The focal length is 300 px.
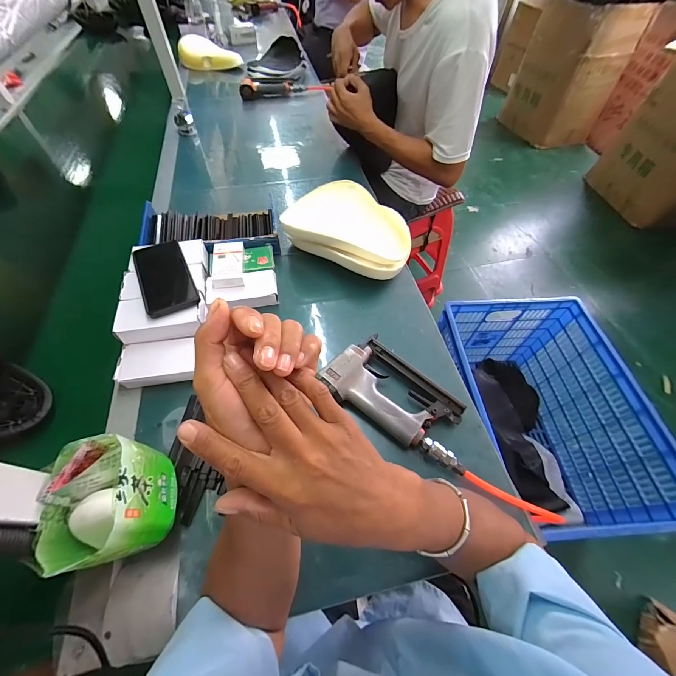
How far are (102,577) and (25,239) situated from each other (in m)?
0.881

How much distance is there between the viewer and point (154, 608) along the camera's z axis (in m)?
0.329

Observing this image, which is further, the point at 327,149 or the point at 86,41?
the point at 86,41

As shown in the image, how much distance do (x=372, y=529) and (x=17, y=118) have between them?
173.3 cm

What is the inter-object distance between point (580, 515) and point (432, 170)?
47.61 inches

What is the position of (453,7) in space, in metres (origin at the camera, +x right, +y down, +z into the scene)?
(0.225, -0.647, 0.594)

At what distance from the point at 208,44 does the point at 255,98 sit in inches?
18.75

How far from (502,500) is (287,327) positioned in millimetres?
367

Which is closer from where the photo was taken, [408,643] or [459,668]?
[459,668]

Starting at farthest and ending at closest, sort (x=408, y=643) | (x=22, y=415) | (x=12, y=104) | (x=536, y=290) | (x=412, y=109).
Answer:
(x=536, y=290) → (x=12, y=104) → (x=412, y=109) → (x=22, y=415) → (x=408, y=643)

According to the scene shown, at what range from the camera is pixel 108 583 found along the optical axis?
34.3 centimetres

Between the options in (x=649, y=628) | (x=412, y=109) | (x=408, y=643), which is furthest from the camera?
(x=649, y=628)

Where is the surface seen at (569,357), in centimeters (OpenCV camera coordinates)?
(81.4, 7.0, 106.7)

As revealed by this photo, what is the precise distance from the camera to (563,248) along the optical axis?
1.936 m

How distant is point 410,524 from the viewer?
0.205 m

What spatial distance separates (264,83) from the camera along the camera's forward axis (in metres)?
1.144

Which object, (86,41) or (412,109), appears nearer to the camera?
(412,109)

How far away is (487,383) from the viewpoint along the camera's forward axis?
134.1cm

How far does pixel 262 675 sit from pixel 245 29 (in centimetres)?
223.0

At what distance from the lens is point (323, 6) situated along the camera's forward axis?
176.9cm

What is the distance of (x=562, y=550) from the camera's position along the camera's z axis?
1051 mm

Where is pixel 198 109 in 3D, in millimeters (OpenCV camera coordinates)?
(-806, -1320, 1757)

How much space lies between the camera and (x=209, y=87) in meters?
1.704
